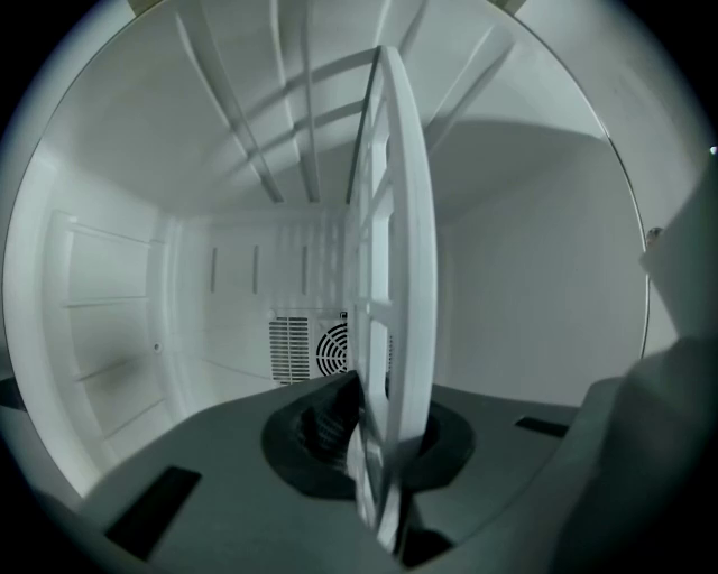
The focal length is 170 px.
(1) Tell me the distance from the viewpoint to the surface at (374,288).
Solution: 7.9 cm
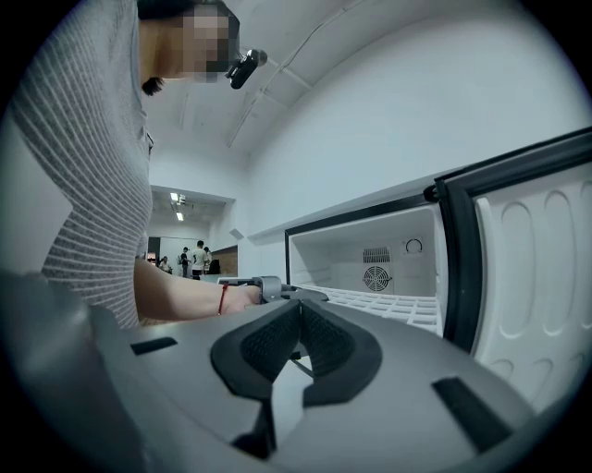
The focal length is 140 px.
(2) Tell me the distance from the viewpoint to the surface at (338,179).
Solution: 98.2 cm
